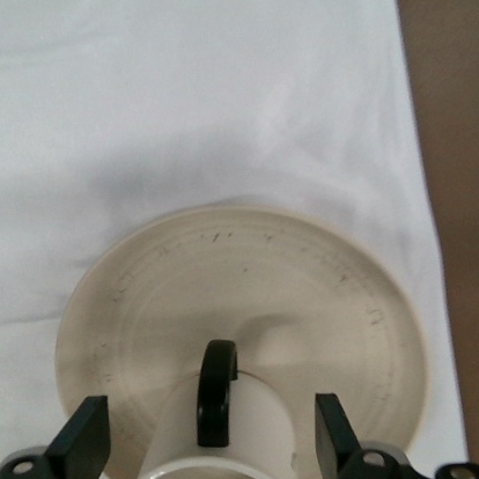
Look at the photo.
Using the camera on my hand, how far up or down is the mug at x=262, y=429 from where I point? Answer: 5.0 centimeters down
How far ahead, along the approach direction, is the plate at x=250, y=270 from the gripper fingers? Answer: 10.8 centimeters
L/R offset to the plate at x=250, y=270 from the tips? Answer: 1.7 centimeters right
